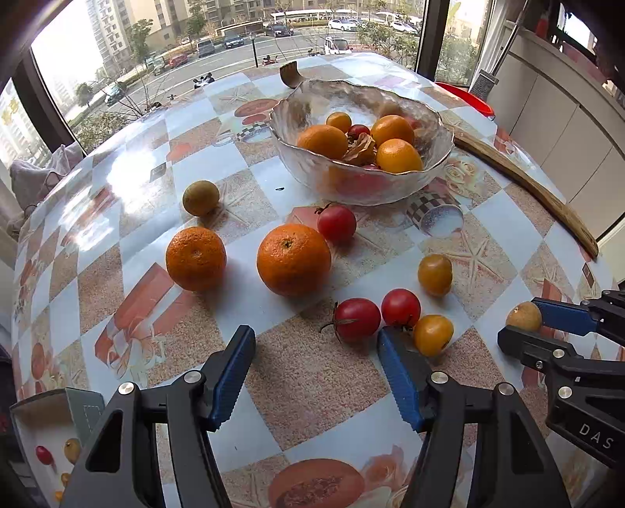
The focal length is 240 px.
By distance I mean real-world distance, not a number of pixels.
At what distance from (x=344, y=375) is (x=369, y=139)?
0.505 ft

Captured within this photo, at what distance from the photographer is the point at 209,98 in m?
0.25

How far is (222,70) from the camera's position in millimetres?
2481

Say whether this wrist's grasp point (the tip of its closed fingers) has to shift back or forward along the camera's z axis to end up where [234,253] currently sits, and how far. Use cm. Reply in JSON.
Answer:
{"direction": "forward", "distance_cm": 1.8}

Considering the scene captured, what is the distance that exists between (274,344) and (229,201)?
0.11 metres

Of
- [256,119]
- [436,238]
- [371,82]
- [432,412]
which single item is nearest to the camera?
[432,412]

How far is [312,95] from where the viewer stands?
0.543 ft

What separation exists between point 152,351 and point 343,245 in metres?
0.14

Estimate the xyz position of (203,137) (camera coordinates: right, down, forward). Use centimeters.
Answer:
(-11.9, -13.8, 21.1)

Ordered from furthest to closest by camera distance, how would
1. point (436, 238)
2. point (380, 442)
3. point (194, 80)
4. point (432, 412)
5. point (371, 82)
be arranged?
point (194, 80)
point (371, 82)
point (436, 238)
point (380, 442)
point (432, 412)

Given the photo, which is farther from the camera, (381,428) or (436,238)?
(436,238)

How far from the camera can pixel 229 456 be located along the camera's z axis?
0.314 feet

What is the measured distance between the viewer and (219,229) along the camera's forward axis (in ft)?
0.52

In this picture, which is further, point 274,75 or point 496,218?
point 274,75

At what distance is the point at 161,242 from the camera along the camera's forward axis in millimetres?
155

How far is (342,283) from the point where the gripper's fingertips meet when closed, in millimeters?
31

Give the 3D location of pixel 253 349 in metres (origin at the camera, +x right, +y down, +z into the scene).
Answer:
(-0.032, 0.042, 0.117)

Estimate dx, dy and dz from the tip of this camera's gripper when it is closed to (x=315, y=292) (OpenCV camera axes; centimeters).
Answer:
(0.1, -2.0, 0.6)

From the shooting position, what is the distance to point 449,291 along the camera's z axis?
133 millimetres

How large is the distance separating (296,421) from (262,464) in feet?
0.11

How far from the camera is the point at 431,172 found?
0.12 m

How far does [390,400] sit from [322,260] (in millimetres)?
83

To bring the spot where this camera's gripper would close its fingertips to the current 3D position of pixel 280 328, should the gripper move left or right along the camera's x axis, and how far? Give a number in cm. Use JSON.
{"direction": "left", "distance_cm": 1.8}

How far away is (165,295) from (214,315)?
0.04m

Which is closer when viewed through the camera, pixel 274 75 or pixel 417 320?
pixel 417 320

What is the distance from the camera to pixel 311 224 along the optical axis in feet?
0.51

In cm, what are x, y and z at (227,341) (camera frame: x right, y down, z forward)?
(-4.9, 4.2, 12.5)
